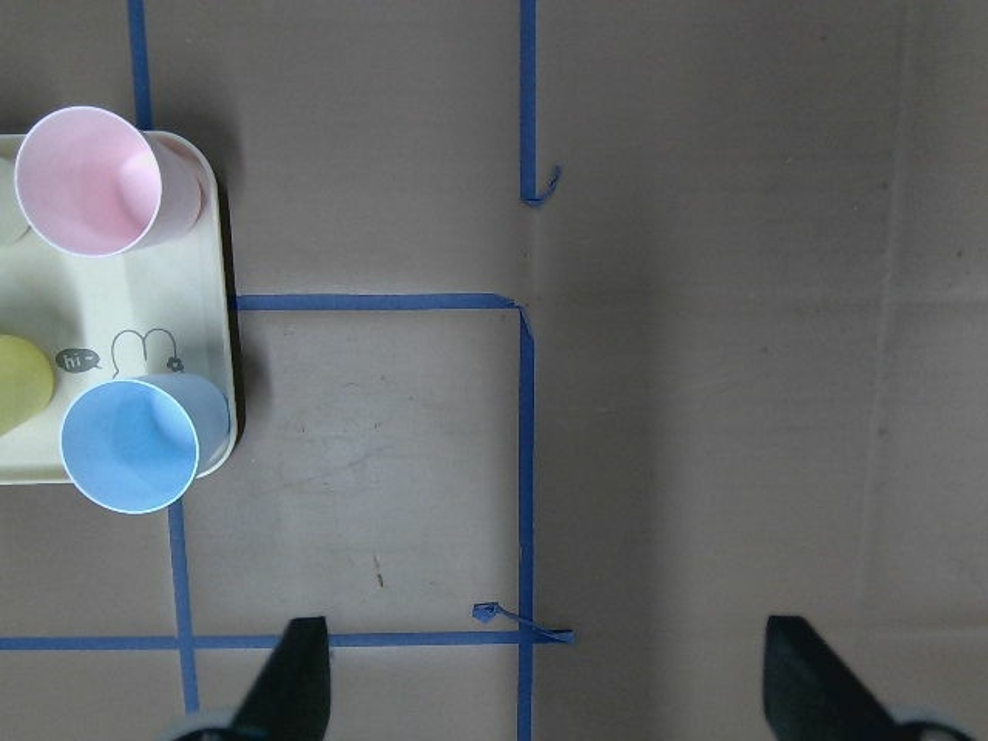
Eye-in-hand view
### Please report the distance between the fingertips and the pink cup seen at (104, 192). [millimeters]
about 415 mm

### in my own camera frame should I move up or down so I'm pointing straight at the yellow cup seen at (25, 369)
up

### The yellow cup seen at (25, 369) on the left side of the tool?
yes

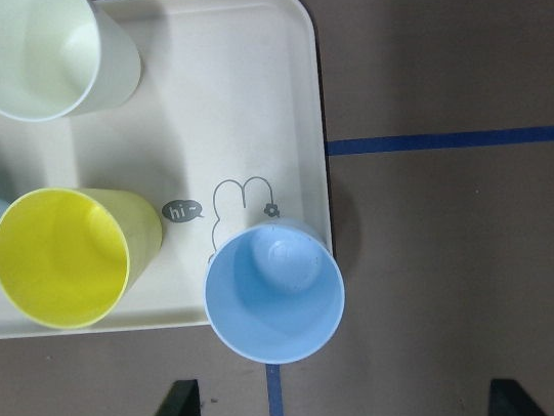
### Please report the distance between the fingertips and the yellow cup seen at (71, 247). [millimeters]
about 231 mm

